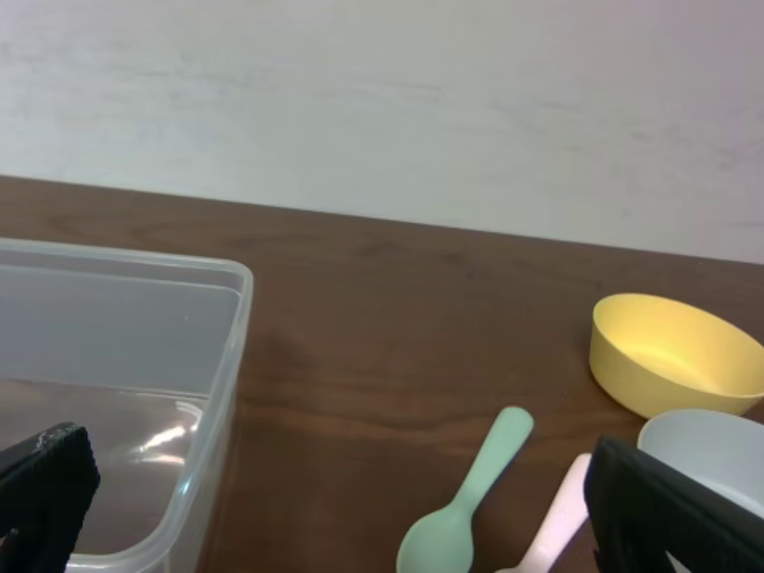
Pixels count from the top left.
Would the NumPy slice img[:, :img.shape[1] // 2] include the yellow bowl located at (682, 354)?
No
If this photo were printed on thin paper, held up to a light and viewed from the back, on which side would the yellow bowl located at (682, 354) be: left or right?
Left
